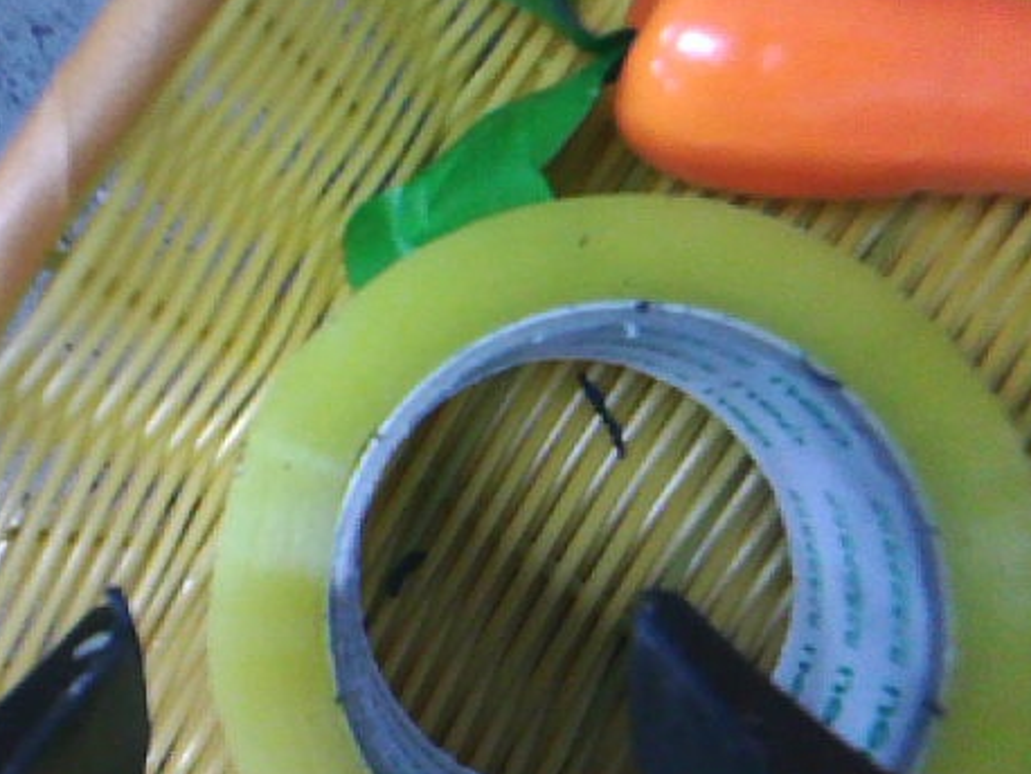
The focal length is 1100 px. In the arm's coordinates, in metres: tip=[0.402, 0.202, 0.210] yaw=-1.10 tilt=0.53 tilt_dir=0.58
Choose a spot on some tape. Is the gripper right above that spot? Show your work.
Tape: at (924, 649)
Going straight down, the gripper lands at: (409, 634)
Offset right in the picture: about 0.070 m
Offset up in the picture: about -0.001 m
Picture right, in the arm's axes = (cos(yaw), sin(yaw)) = (cos(-1.10), sin(-1.10)) = (0.454, -0.891)
Picture up, in the arm's axes = (-sin(yaw), cos(yaw)) = (0.891, 0.454)
Move = offset right * picture right + offset up * picture up = 0.070 * (0.454, -0.891) + (-0.001) * (0.891, 0.454) = (0.031, -0.063) m
Target = tip + move = (0.402, 0.202) + (0.031, -0.063) = (0.433, 0.139) m
Distance to move = sqrt(0.031^2 + (-0.063)^2) = 0.070 m
Lined up (within 0.02 m)? 0.070 >= 0.02, so no
